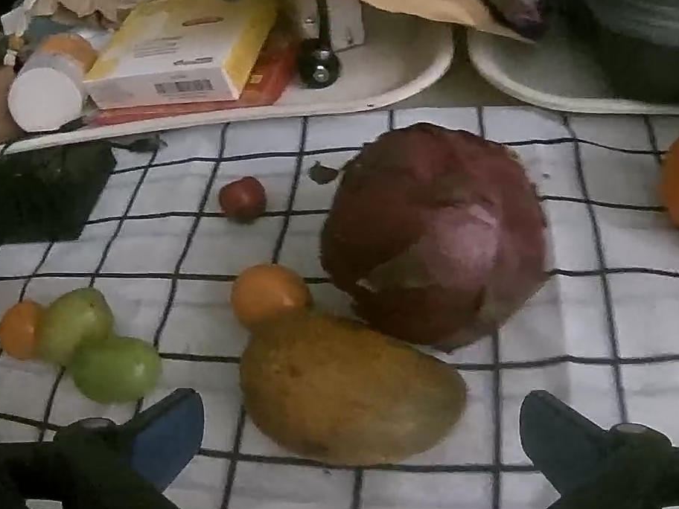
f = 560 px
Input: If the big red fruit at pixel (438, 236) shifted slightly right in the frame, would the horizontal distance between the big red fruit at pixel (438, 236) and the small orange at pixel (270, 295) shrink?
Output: No
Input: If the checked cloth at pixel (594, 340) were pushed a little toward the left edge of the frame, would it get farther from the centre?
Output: No
